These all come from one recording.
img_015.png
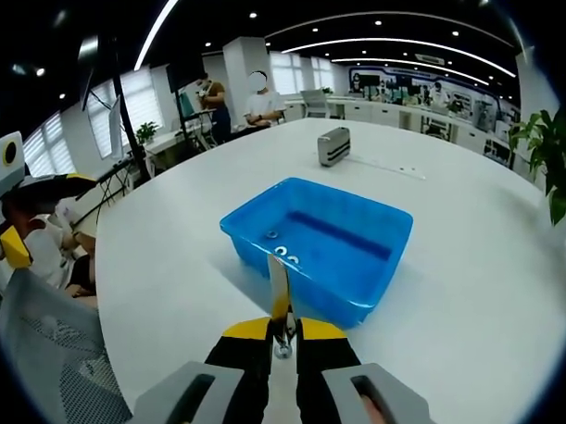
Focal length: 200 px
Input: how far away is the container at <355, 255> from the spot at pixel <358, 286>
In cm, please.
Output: Approximately 4.0 centimetres.
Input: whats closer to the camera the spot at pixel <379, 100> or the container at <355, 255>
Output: The container at <355, 255>.
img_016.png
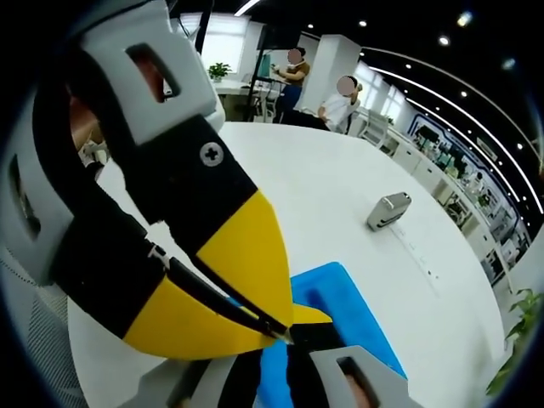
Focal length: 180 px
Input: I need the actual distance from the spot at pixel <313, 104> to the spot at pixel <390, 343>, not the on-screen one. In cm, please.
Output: Approximately 357.4 centimetres.
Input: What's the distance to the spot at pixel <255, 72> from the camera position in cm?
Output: Approximately 125.3 centimetres.
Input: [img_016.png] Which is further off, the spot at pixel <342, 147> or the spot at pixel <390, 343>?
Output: The spot at pixel <342, 147>.
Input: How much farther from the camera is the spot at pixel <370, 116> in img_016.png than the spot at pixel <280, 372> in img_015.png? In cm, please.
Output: 191.7 centimetres.
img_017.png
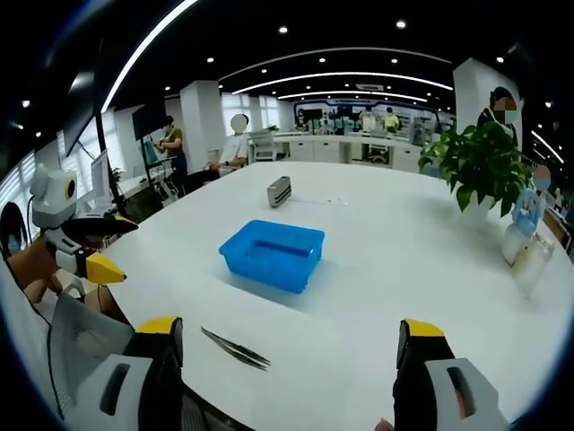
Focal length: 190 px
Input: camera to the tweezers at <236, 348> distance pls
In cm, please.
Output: Approximately 21.6 centimetres.
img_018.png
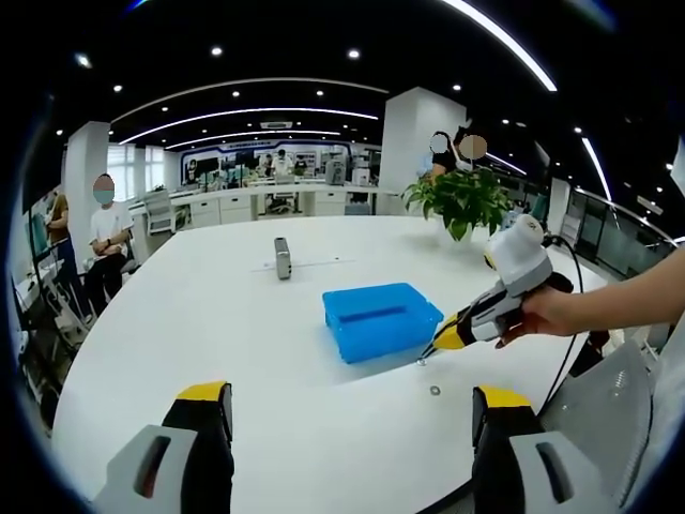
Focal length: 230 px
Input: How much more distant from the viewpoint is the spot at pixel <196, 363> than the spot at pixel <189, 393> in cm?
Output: Approximately 18.8 centimetres.
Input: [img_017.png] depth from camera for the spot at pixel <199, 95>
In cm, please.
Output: Approximately 259.5 centimetres.
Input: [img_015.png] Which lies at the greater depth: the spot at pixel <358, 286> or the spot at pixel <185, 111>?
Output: The spot at pixel <185, 111>.
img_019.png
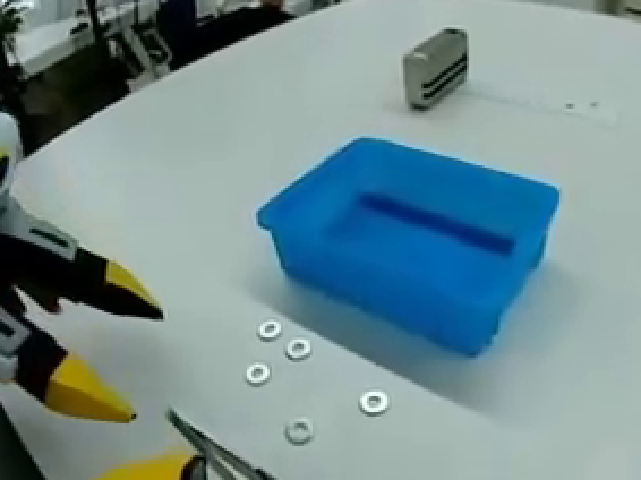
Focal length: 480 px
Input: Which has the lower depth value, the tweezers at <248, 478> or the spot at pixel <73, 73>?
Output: The tweezers at <248, 478>.
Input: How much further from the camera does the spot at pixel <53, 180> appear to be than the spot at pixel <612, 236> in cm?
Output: Approximately 25.1 centimetres.
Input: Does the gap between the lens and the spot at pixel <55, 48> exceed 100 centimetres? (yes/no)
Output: Yes.
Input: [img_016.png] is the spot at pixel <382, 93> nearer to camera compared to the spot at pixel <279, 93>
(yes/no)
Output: No.
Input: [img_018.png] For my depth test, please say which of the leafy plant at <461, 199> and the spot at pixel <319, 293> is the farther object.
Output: The leafy plant at <461, 199>.
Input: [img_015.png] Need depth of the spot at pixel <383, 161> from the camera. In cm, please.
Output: Approximately 41.9 centimetres.
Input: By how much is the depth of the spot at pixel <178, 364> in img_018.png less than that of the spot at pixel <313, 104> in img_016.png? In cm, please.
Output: 261.3 centimetres.
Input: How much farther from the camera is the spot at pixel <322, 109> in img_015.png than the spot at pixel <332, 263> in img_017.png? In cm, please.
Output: 203.3 centimetres.
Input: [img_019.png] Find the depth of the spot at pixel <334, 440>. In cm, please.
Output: Approximately 23.6 centimetres.
